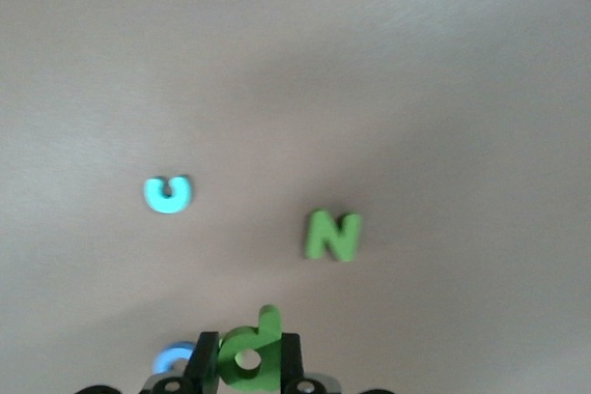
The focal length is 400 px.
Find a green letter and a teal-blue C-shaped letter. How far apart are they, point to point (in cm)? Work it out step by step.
Green letter: at (325, 234), depth: about 25.4 cm
Teal-blue C-shaped letter: at (163, 203), depth: about 24.1 cm
Difference in the image plane: about 10.0 cm
Depth difference = 25.4 - 24.1 = 1.3 cm
Straight-line distance = sqrt(difference in the image plane^2 + depth difference^2) = sqrt(10.0^2 + 1.3^2) = 10.1 cm
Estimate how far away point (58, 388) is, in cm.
26.9
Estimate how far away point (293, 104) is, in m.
0.240
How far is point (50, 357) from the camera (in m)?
0.263
